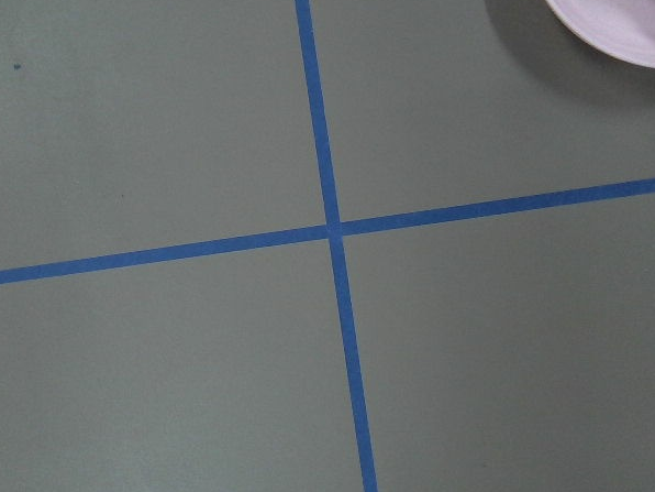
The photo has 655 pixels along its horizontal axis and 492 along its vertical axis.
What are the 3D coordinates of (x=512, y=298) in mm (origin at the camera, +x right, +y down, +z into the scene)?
(133, 38, 367)

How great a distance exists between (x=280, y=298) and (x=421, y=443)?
148 millimetres

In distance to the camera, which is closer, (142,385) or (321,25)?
(321,25)

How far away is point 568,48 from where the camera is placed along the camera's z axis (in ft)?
1.16

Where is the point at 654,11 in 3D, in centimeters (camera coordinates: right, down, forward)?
(22.2, -15.9, 34.4)

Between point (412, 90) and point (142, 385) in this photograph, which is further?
point (142, 385)

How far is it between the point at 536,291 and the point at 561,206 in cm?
6.2

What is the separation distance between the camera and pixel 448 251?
36.8cm

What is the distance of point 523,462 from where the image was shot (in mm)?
373

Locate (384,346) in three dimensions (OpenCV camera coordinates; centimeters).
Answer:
(4.1, 7.3, 37.5)

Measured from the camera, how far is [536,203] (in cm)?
36.2

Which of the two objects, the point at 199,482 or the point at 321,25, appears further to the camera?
the point at 199,482

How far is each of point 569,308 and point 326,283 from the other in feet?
0.57

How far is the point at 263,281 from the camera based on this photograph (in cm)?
37.7

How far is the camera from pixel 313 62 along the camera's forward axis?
36.6cm

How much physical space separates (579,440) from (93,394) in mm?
363

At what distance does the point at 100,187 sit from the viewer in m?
0.38

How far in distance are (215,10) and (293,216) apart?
0.16m

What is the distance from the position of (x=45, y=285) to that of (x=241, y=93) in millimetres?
208

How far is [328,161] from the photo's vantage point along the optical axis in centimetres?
36.9

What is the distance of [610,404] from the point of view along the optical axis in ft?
1.20
